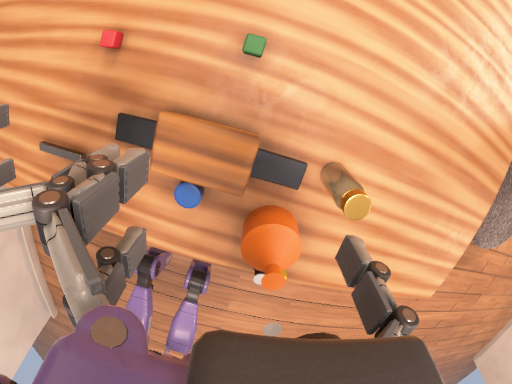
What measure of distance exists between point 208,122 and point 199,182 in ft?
0.308

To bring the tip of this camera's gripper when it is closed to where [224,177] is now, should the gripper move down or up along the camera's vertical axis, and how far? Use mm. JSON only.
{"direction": "up", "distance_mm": 45}

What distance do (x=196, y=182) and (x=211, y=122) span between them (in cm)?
9.6

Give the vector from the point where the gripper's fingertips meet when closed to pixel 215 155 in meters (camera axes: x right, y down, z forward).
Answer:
(-0.054, -0.077, 0.210)

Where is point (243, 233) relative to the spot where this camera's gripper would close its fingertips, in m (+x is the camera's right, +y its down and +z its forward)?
(-0.016, 0.048, 0.267)

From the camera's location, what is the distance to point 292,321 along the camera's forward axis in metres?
1.697

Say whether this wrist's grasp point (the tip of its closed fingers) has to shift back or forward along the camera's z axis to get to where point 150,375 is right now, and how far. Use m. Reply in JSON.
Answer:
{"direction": "back", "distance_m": 0.122}

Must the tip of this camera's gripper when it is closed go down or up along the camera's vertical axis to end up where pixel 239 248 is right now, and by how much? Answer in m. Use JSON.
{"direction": "down", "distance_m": 0.091}

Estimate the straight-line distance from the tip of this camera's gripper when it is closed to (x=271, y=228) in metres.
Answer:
0.238

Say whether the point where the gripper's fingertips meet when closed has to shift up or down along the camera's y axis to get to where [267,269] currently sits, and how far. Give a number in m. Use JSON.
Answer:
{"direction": "down", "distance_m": 0.091}

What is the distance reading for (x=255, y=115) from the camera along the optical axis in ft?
1.259

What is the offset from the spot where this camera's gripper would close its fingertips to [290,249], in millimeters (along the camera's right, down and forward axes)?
(60, 68, 232)

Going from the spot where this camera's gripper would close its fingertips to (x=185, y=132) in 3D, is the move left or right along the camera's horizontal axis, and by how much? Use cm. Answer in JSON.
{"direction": "left", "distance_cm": 9.8}

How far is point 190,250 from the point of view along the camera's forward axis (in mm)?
494

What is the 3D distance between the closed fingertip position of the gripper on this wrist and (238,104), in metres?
0.277

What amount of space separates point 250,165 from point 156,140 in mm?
150

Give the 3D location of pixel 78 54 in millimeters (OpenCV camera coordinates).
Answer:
(-330, -255, 328)

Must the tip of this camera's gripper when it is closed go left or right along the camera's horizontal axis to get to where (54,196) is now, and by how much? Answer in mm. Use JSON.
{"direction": "left", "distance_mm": 64}

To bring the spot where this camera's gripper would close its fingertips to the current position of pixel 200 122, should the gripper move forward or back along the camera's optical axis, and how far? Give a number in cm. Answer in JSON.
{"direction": "forward", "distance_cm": 19.2}

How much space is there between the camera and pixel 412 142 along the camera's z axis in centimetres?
39.4
